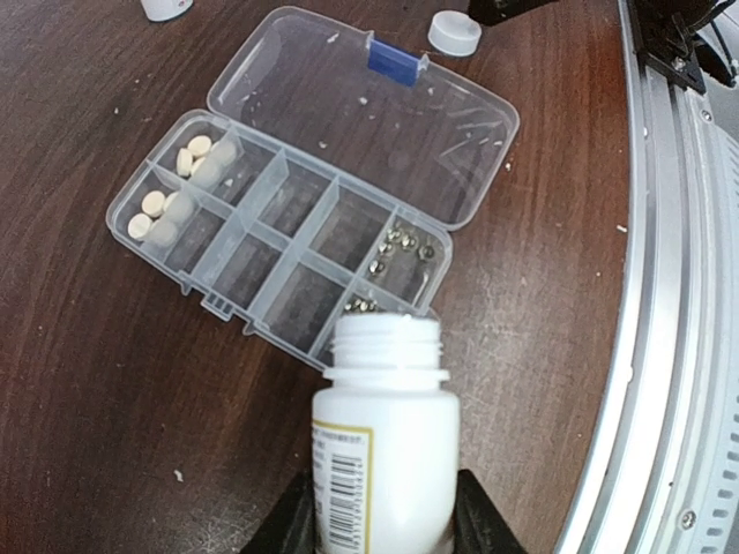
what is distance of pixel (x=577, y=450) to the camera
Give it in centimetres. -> Depth: 14.0 centimetres.
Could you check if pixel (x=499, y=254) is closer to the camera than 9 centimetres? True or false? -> false
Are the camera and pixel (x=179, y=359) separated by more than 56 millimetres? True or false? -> true
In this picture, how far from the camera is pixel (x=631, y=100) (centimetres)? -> Roughly 20.0 centimetres.
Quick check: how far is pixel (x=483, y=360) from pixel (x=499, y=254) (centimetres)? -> Roughly 4.5 centimetres.
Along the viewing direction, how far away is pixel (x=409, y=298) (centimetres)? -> It's about 14.6 centimetres away.
